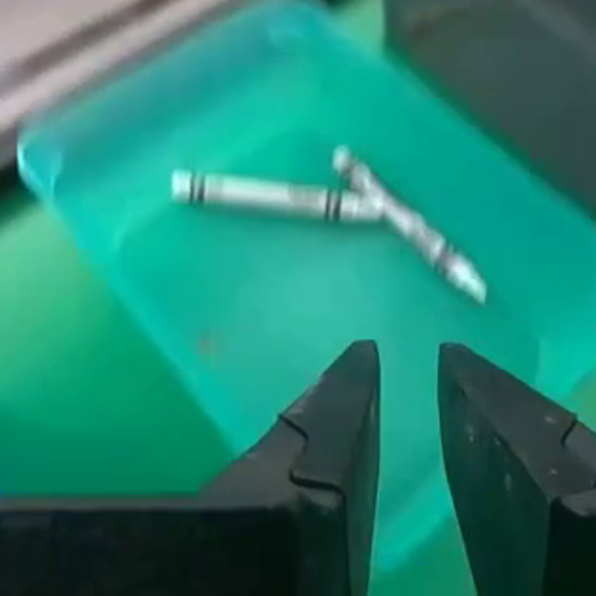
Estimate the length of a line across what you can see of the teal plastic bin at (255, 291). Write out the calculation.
Actual size ≈ 13.9 cm
Opposite edges: (181, 376), (448, 109)
Apparent size = √((448 - 181)² + (376 - 109)²) = 378 px
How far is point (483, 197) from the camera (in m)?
0.230
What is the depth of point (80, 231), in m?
0.247
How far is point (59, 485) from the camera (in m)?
0.219
